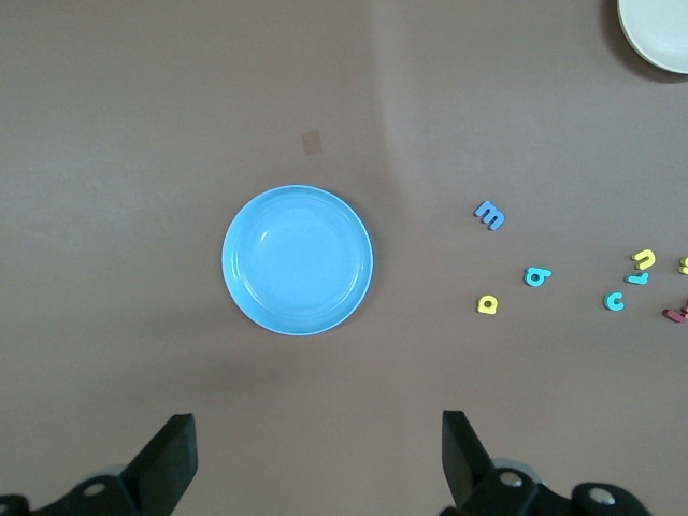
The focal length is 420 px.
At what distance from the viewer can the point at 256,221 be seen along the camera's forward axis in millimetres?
555

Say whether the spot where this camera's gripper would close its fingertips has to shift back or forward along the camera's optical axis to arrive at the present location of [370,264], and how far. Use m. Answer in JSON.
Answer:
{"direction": "forward", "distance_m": 0.380}

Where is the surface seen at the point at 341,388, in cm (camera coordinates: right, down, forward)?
(-0.9, 17.7, 58.7)

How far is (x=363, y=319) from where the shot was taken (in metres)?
0.58

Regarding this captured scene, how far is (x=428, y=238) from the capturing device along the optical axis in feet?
1.85

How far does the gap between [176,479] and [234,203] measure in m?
0.47

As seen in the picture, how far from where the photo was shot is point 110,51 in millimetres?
545

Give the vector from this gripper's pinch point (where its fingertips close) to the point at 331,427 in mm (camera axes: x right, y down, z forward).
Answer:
(-12, 173, 429)

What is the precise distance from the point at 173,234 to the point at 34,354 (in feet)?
0.89

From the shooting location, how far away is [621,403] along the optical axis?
1.904 feet

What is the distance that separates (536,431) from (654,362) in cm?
18.7

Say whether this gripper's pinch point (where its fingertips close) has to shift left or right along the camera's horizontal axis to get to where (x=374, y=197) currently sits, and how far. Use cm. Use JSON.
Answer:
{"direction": "right", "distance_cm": 4.7}

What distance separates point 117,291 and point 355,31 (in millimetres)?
477

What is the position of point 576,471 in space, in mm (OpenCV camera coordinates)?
(329, 300, 592)

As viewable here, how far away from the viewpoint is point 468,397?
58.5 cm

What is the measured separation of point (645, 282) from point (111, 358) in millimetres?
748

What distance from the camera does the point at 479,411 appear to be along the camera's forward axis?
0.59 meters

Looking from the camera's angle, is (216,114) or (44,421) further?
(44,421)

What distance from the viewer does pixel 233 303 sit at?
0.58 meters

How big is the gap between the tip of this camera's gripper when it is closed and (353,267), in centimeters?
40.1

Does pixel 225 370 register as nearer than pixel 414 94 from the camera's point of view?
No

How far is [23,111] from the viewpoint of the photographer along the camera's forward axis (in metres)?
0.56

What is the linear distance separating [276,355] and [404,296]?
0.20 m

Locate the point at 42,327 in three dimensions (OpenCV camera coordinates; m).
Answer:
(-0.434, 0.092, 0.587)

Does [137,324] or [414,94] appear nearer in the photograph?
[414,94]
